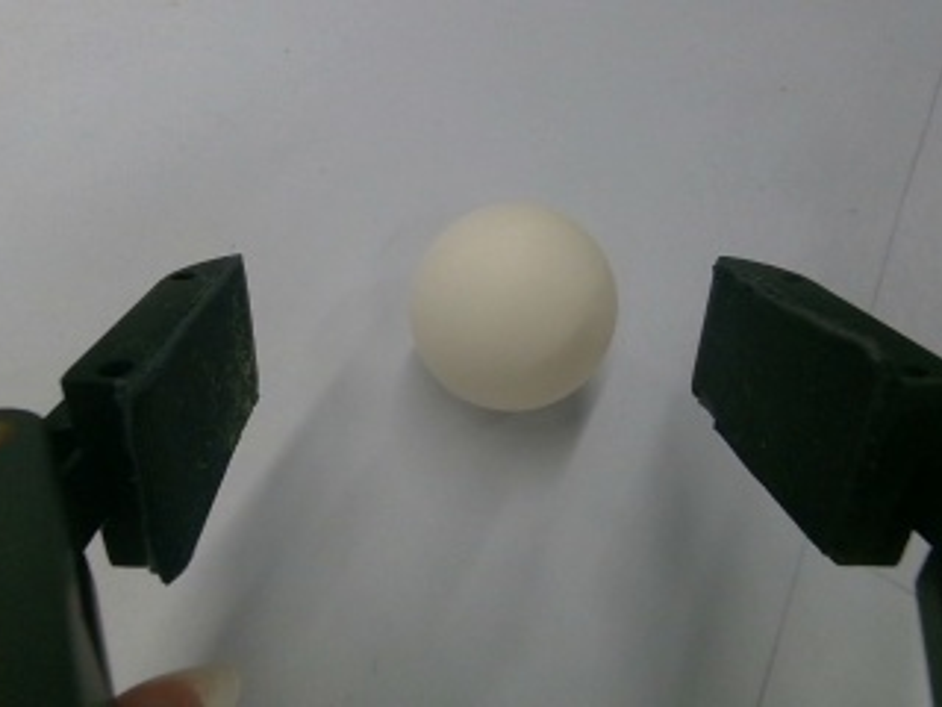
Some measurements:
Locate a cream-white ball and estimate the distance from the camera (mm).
(513,304), 106 mm
